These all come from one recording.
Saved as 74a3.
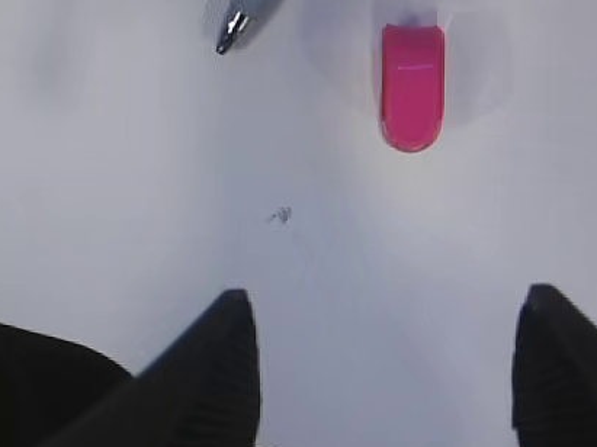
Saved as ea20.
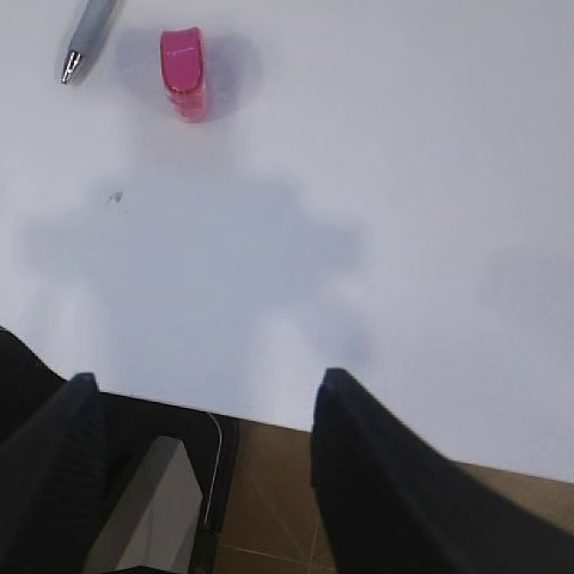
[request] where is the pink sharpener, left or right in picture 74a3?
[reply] right
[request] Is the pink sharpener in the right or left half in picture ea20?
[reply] left
